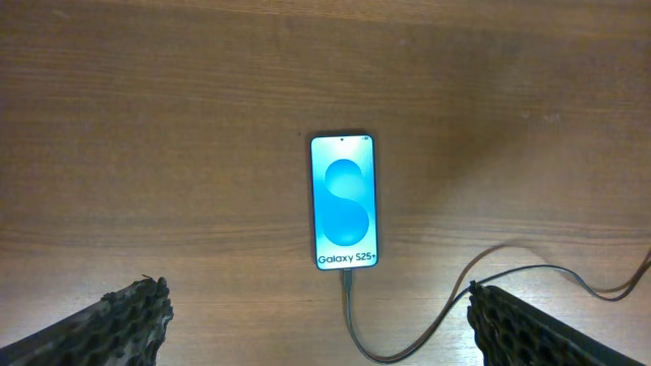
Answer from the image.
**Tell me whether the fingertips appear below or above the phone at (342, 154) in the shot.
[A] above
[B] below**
B

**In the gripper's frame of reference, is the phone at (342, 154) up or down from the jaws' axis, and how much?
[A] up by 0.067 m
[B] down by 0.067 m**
B

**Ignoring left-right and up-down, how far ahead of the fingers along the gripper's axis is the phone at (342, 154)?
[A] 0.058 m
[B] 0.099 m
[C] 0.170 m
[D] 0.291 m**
D

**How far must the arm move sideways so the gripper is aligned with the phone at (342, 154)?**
Right by 0.019 m.

